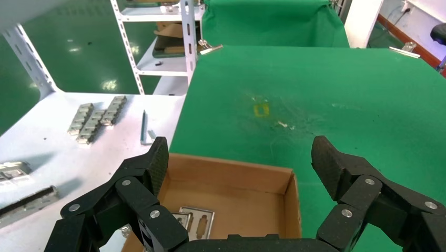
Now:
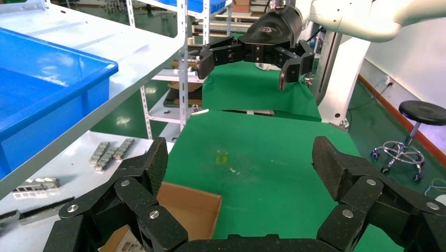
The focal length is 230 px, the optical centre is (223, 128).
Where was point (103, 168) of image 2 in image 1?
[89, 140]
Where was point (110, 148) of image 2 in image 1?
[94, 112]
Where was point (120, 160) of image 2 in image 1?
[111, 126]
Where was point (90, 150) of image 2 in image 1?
[67, 117]
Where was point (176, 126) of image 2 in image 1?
[172, 79]
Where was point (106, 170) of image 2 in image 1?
[94, 143]
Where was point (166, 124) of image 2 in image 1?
[160, 78]
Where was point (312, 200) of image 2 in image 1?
[415, 158]
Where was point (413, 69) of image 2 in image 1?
out of view
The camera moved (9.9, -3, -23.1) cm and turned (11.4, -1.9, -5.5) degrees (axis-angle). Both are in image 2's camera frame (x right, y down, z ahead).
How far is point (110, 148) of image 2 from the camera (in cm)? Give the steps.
Match in image 1: (94, 112)
Lens distortion: small
Without the rotation = (94, 112) rotated by (-11.4, 1.9, 5.5) degrees = (104, 146)
Shift in x = 104 - 110 = -6 px, too small to triangulate
Depth by eye ≈ 85.3 cm
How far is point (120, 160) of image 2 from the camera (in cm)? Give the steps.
Match in image 1: (111, 126)
Lens distortion: small
Without the rotation = (111, 126) rotated by (-11.4, 1.9, 5.5) degrees = (117, 161)
Shift in x = 117 - 120 = -3 px, too small to triangulate
Depth by eye ≈ 81.9 cm
